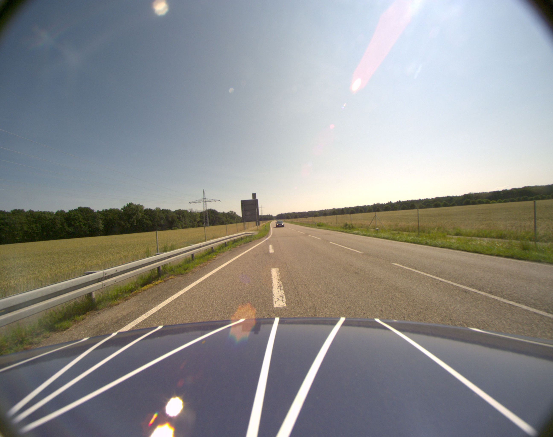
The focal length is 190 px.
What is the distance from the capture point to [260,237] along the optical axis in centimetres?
1831

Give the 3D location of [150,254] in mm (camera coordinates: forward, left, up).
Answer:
(16043, 10542, -2817)

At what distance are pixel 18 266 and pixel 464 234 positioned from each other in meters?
35.4

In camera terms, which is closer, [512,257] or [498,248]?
[512,257]

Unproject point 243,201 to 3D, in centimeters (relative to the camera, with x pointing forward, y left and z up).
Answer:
(2969, 528, 293)

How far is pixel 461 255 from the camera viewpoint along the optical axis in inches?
321

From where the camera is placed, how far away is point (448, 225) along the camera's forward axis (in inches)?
778

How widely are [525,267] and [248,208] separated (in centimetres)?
2674

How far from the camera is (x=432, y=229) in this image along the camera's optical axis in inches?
685

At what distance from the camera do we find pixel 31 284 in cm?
859

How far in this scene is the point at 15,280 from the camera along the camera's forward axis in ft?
31.5

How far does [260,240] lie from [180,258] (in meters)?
10.6

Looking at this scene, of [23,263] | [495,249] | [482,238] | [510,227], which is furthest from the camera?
[23,263]

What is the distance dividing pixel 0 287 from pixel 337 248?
603 inches

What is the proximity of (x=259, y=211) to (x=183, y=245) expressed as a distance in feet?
38.3

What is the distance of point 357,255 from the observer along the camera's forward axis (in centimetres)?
939

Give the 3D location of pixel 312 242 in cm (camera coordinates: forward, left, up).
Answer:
(1553, -279, -172)

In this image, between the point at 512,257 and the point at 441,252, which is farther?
the point at 441,252

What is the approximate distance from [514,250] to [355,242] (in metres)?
7.39

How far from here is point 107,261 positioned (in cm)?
1215

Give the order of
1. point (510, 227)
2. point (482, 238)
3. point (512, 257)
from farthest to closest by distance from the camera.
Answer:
point (510, 227) > point (482, 238) > point (512, 257)

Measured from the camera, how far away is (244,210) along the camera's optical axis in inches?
1164
